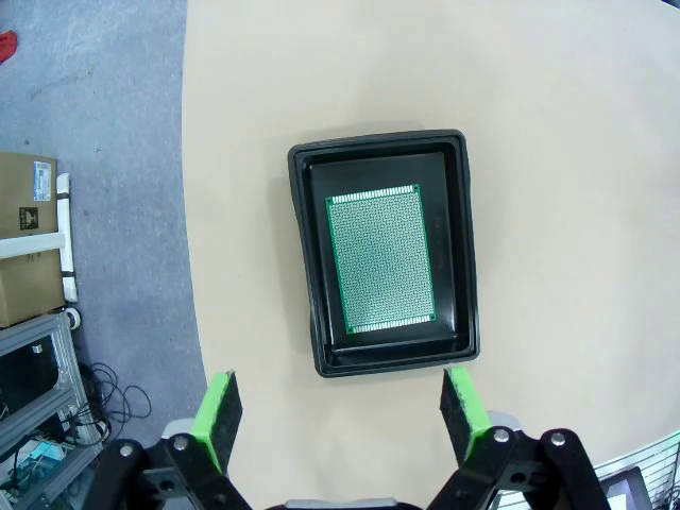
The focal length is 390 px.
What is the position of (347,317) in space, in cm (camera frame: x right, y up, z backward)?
(0.6, -4.9, -33.0)

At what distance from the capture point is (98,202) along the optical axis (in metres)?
1.172

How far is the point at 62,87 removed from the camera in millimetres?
1107

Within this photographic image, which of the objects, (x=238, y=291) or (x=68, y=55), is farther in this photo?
(x=68, y=55)

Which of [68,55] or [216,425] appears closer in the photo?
[216,425]

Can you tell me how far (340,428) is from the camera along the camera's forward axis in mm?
349

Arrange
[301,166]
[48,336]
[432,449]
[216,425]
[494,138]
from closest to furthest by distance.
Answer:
[216,425]
[301,166]
[494,138]
[432,449]
[48,336]

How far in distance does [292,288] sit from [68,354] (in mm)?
1279

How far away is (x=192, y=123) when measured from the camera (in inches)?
12.28

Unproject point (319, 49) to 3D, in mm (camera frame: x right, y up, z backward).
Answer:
(-19, 186, -302)

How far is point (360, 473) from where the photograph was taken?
0.356m

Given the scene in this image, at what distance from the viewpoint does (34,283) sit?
3.360 ft

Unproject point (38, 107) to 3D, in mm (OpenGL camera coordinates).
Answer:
(-1229, 622, -1116)

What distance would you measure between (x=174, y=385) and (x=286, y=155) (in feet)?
4.051

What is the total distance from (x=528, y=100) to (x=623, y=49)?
16.4 centimetres

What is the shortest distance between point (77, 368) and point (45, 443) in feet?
1.472

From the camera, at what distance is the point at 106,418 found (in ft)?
4.245

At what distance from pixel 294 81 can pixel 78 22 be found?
151.3 centimetres

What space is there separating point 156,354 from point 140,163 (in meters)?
0.679

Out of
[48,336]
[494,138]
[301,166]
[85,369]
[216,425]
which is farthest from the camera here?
[85,369]

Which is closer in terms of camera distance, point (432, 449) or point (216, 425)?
point (216, 425)

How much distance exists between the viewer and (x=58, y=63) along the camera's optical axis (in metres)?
1.090

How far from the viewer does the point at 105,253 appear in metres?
1.199
